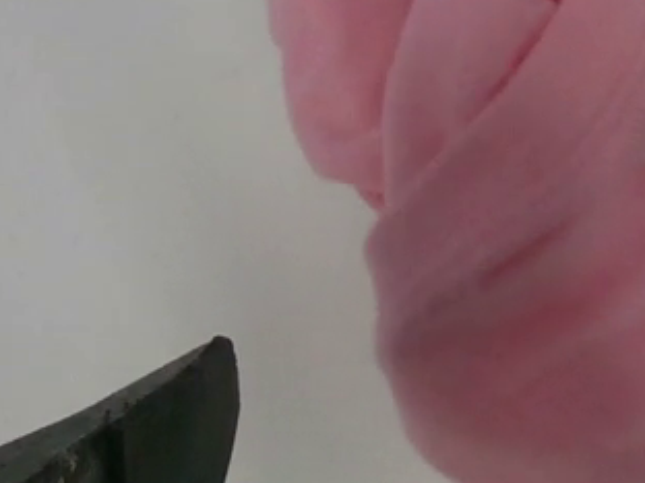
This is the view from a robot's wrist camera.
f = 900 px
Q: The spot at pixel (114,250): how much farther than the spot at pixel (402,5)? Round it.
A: 0.15 meters
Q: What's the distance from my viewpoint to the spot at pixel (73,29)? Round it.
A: 0.35 meters
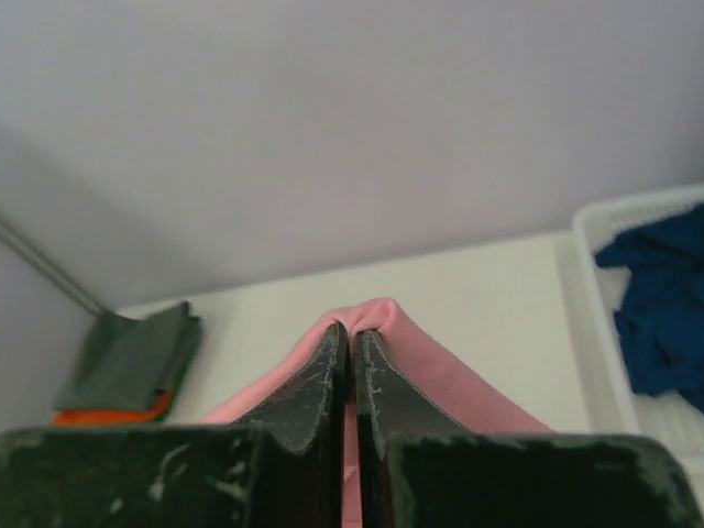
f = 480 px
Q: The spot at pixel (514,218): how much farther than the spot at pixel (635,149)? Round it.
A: 0.11 meters
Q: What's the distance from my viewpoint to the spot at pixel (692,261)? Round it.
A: 0.58 meters
